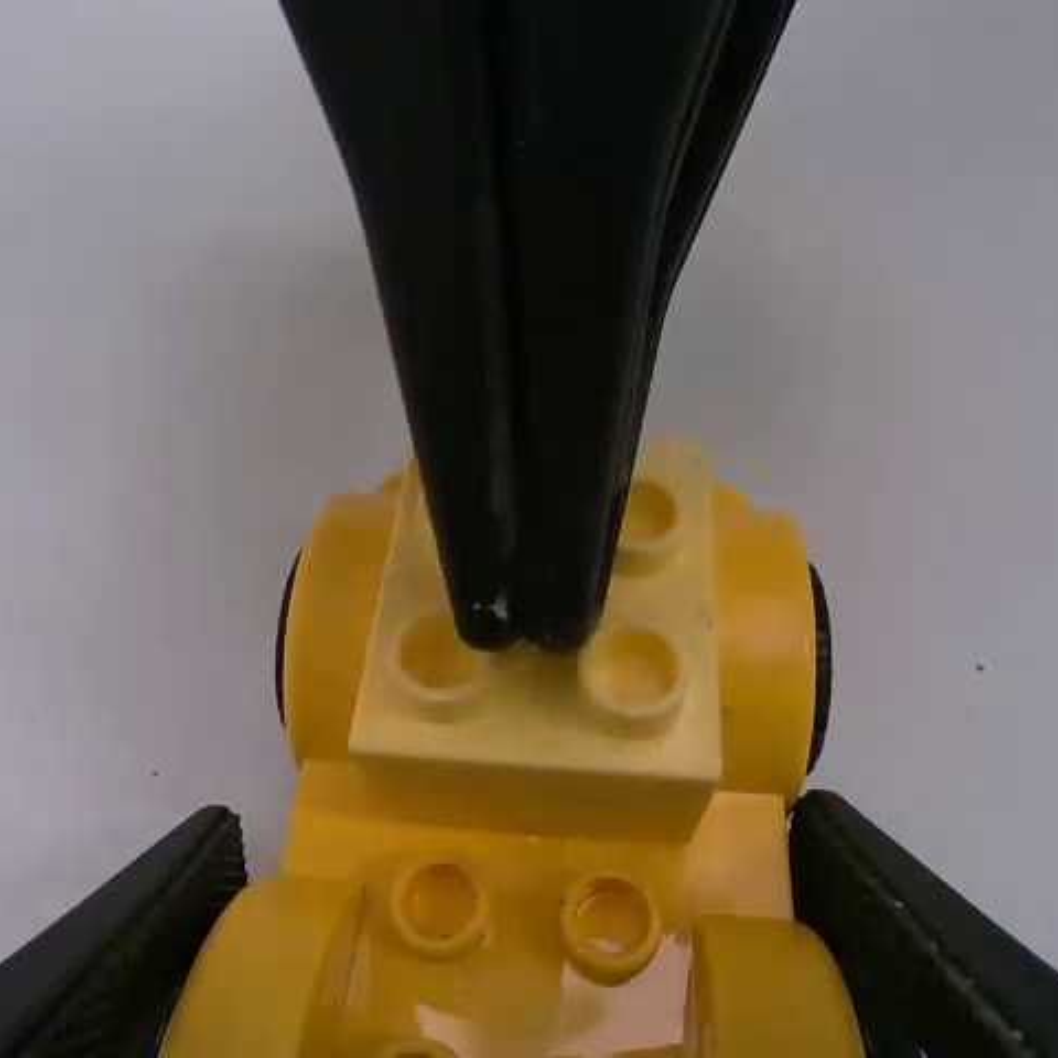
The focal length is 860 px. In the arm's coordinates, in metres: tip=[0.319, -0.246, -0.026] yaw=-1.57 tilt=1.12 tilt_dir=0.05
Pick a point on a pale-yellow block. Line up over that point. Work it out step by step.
Pale-yellow block: at (534, 748)
Spot straight below the gripper: (512, 849)
Offset right in the picture ≈ 0.004 m
Offset up in the picture ≈ 0.000 m
Picture right, in the arm's axes = (cos(yaw), sin(yaw)) = (cos(-1.57), sin(-1.57)) = (0.001, -1.000)
Picture up, in the arm's axes = (-sin(yaw), cos(yaw)) = (1.000, 0.001)
Move = offset right × picture right + offset up × picture up = 0.004 × (0.001, -1.000) + 0.000 × (1.000, 0.001) = (0.000, -0.004) m
Target = tip + move = (0.319, -0.246) + (0.000, -0.004) = (0.319, -0.250) m
Distance to move = √(0.000² + (-0.004)²) = 0.004 m
Lined up to begin with (within 0.02 m)? 0.004 < 0.02, so yes
